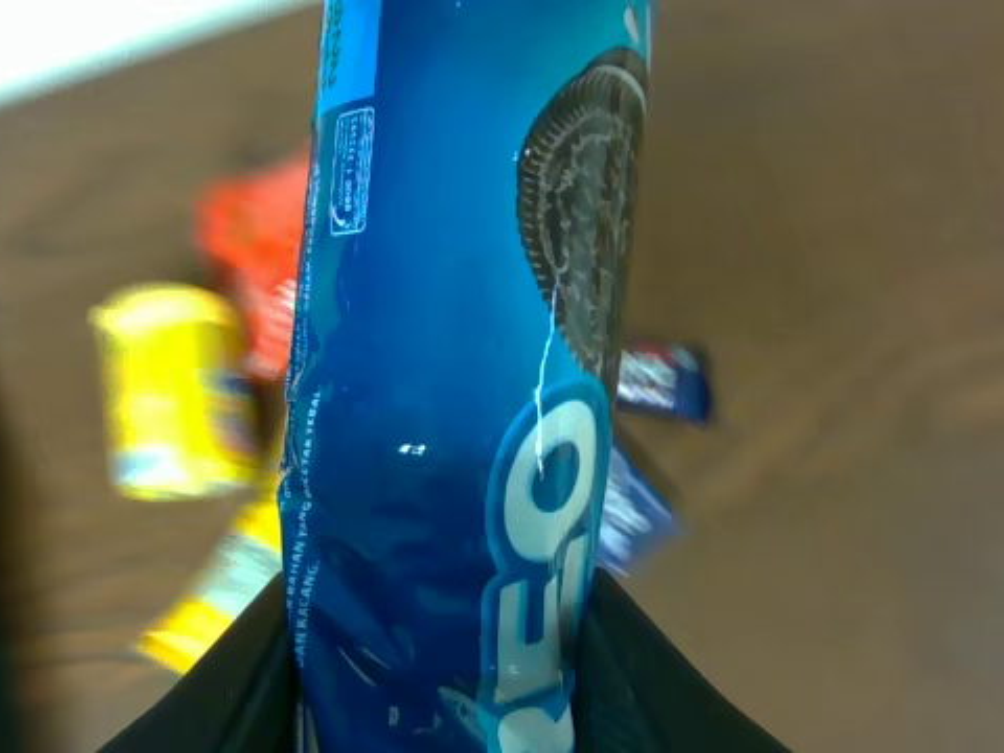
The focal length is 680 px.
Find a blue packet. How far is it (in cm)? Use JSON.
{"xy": [482, 95], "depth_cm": 7.4}
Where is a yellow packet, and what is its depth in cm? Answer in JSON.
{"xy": [170, 331], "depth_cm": 30.5}
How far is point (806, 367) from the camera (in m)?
0.316
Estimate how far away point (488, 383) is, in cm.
7.2
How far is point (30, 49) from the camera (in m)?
0.415
